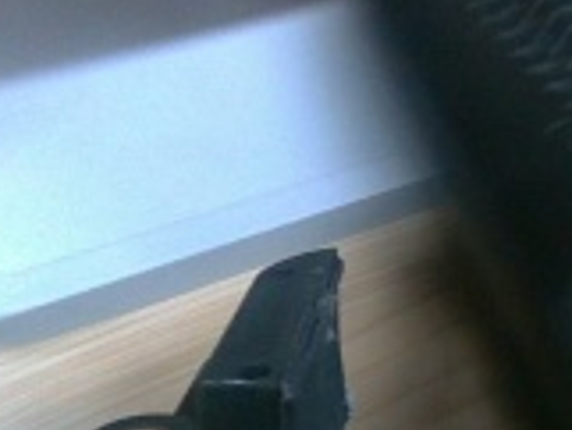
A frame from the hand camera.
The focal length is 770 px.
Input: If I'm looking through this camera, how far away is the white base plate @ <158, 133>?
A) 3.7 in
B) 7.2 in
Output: B) 7.2 in
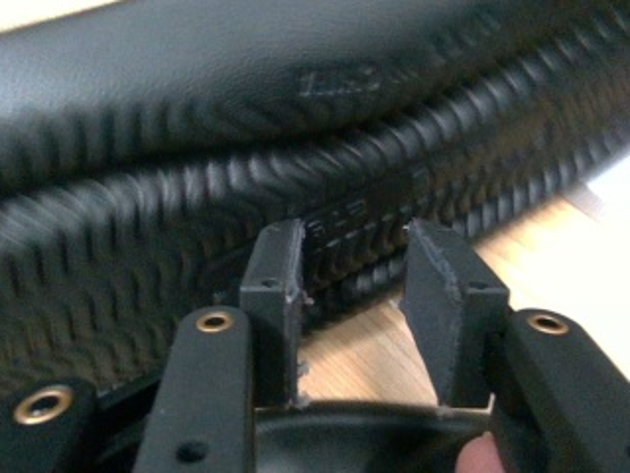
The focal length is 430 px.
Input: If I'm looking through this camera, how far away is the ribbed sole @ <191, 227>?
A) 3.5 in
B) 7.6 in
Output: A) 3.5 in
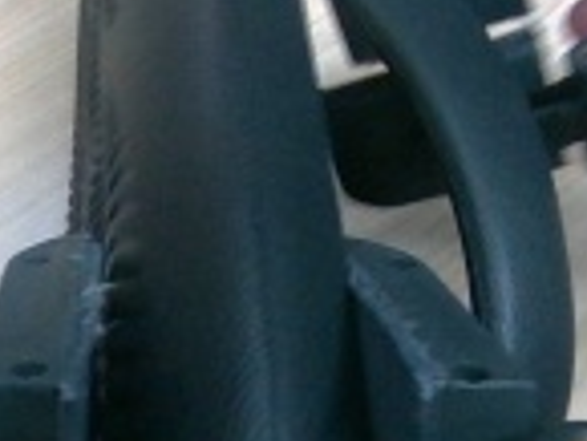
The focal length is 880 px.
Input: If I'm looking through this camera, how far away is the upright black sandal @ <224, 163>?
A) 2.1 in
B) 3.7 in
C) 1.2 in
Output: B) 3.7 in
